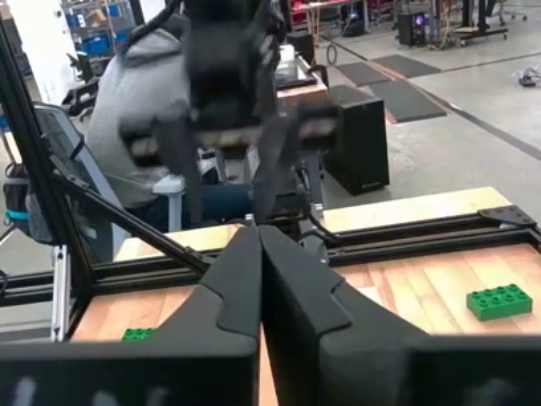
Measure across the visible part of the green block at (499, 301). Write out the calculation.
Physical span ~ 7.0 cm
Opposite edges: (469, 308), (528, 296)
Span in pixels = sqrt((528 - 469)**2 + (308 - 296)**2) = 60 px
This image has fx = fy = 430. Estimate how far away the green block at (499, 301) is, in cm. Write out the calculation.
Depth = focal length * physical span / span in pixels = 430 * 7.0 / 60 = 50.2 cm
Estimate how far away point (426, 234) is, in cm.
69.9
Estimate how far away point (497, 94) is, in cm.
369.6
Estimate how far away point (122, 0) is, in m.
5.156
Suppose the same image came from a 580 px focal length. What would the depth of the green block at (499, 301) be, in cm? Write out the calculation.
Depth = focal length * physical span / span in pixels = 580 * 7.0 / 60 = 67.7 cm
